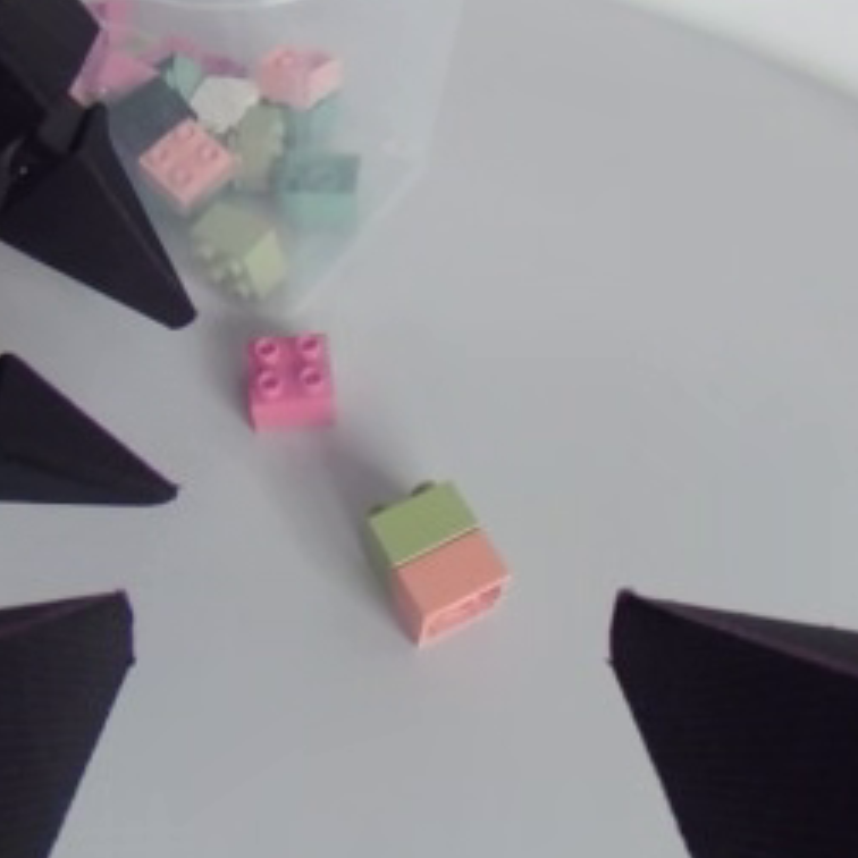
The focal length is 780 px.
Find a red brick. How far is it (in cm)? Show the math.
Location: (287, 379)
Edges: (289, 338), (289, 427)
Size in pixels = 427 − 338 = 89 px
Physical size ≈ 3.4 cm
Depth = focal length × physical size / size in pixels = 780 × 3.4 / 89 = 29.8 cm
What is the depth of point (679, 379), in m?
0.317
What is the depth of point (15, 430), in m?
0.169
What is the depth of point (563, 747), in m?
0.234
